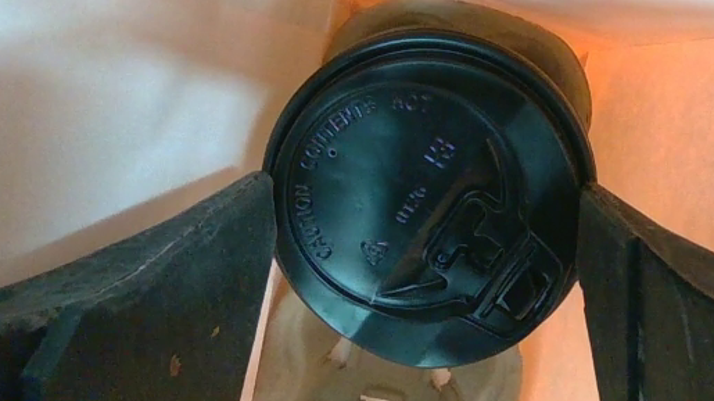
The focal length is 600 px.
Query: From the camera, how far is the black lid? No need to be exact.
Result: 0.14 m
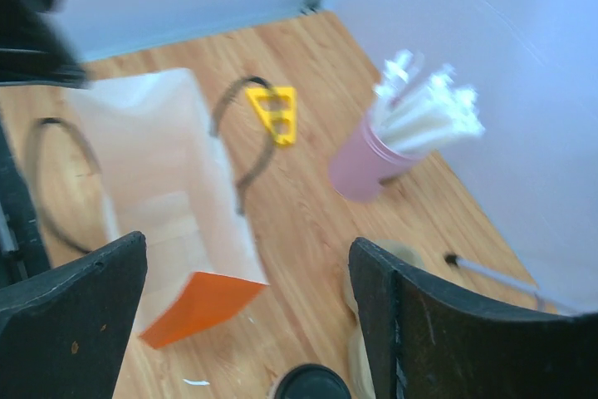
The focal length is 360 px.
Query: From the camera, how far is the lid? No need to be exact.
Result: 0.38 m
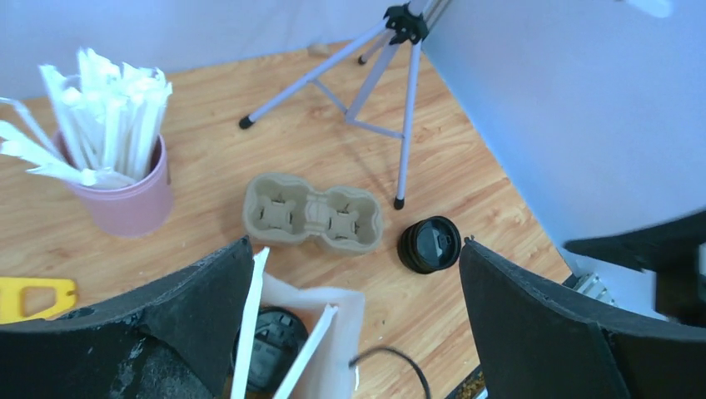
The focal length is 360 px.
Query: From the camera, how far is the pulp holder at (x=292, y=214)? No need to be exact.
Result: 0.57 m
